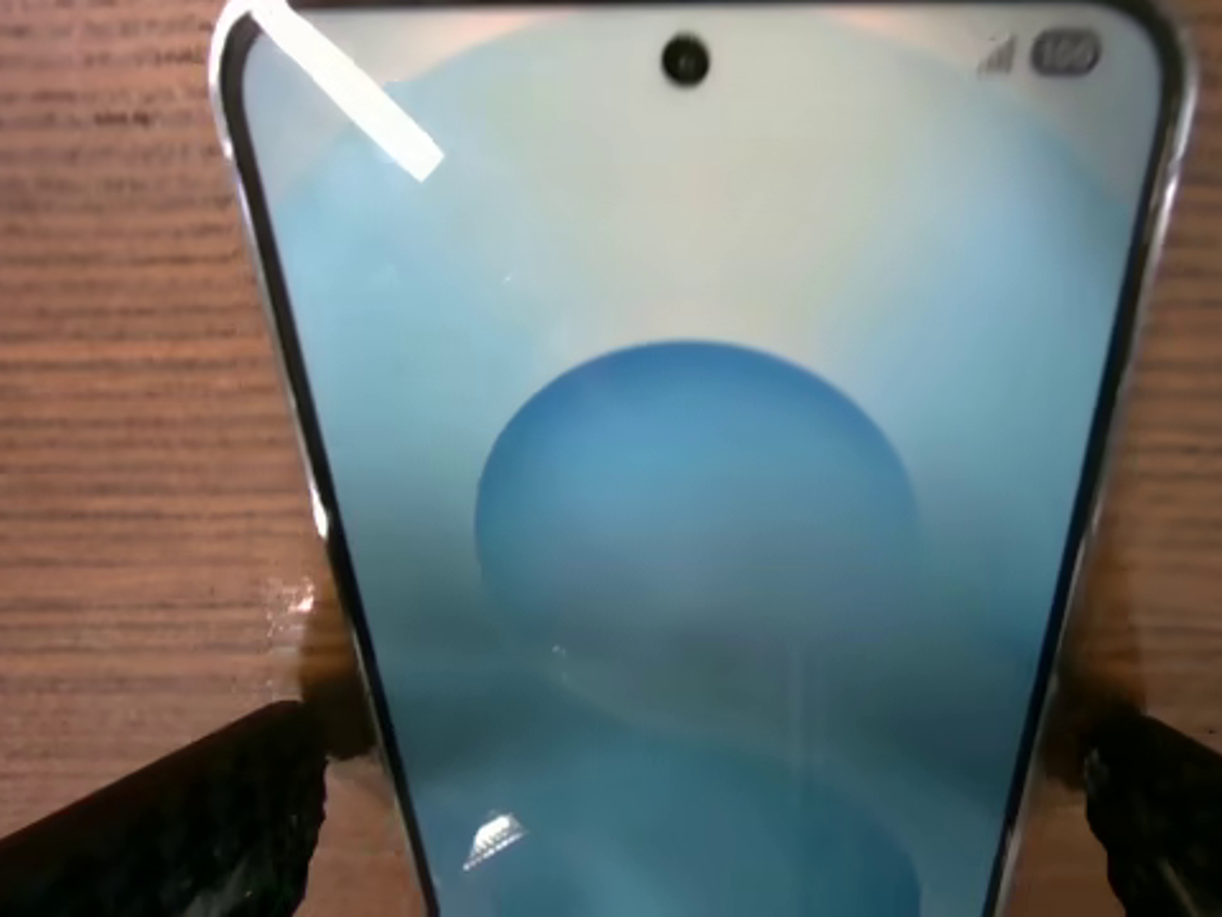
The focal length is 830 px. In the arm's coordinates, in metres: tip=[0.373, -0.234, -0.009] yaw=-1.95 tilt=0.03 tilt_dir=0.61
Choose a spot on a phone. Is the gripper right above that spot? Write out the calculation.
Phone: pixel (706, 255)
Going straight down, the gripper lands at: (713, 753)
Offset right in the picture ≈ 0.000 m
Offset up in the picture ≈ 0.058 m
Picture right, in the arm's axes = (cos(yaw), sin(yaw)) = (cos(-1.95), sin(-1.95)) = (-0.370, -0.929)
Picture up, in the arm's axes = (-sin(yaw), cos(yaw)) = (0.929, -0.370)
Move = offset right × picture right + offset up × picture up = 0.000 × (-0.370, -0.929) + 0.058 × (0.929, -0.370) = (0.054, -0.021) m
Goal = tip + move = (0.373, -0.234) + (0.054, -0.021) = (0.427, -0.255) m
Length of the move = √(0.054² + (-0.021)²) = 0.058 m
Lined up (within 0.02 m)? 0.058 ≥ 0.02, so no
